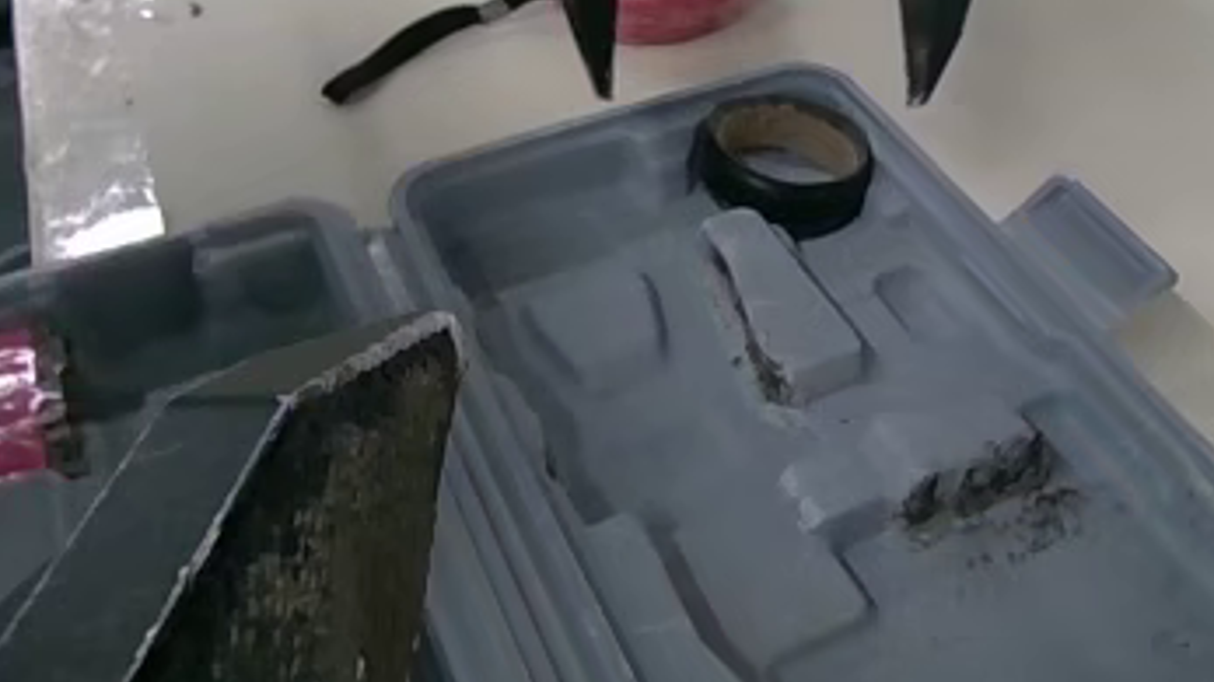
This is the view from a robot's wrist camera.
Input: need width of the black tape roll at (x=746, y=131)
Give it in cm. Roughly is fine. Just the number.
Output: 4
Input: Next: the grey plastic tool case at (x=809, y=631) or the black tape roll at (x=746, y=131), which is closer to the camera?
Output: grey plastic tool case
